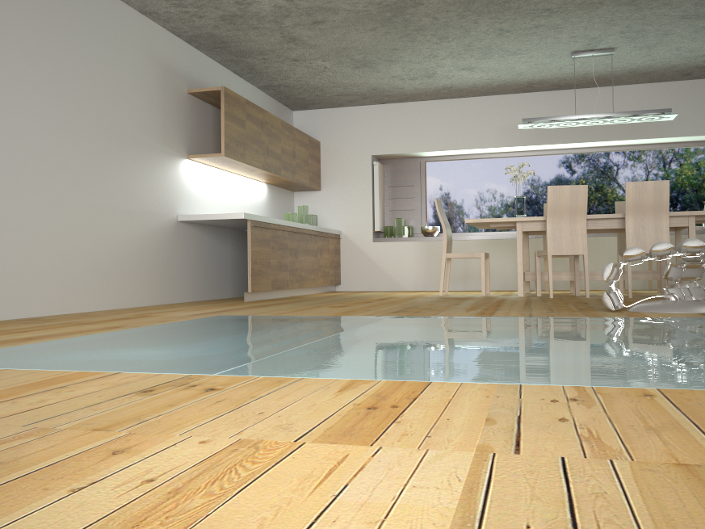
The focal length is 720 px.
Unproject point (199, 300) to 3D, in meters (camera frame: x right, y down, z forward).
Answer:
(-1.48, 0.34, 6.89)

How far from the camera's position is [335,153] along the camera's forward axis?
9.51 meters

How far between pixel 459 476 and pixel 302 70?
23.5ft

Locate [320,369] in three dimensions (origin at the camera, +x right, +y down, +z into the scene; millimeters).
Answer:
(-91, 293, 2006)

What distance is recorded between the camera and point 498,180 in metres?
9.41

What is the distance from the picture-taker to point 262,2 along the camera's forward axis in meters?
5.71

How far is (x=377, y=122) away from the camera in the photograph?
937cm

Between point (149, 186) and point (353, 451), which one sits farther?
point (149, 186)

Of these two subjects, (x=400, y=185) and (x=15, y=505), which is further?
(x=400, y=185)

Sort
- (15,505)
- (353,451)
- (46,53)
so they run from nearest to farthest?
(15,505), (353,451), (46,53)

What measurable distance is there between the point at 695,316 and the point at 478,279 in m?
5.13

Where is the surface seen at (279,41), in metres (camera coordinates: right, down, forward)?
(-0.70, -2.11, 6.70)

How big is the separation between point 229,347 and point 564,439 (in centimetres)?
164

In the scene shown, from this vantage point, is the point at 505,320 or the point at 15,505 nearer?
the point at 15,505

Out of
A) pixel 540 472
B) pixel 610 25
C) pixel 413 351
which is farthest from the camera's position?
pixel 610 25

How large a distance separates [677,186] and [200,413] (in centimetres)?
870

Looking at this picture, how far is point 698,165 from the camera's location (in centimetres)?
882

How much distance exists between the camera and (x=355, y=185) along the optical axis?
372 inches

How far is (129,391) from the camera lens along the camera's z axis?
65.8 inches

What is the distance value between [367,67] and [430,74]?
780 mm

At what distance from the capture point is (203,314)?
4659 mm

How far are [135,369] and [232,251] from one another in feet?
18.6

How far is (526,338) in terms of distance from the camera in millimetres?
2817
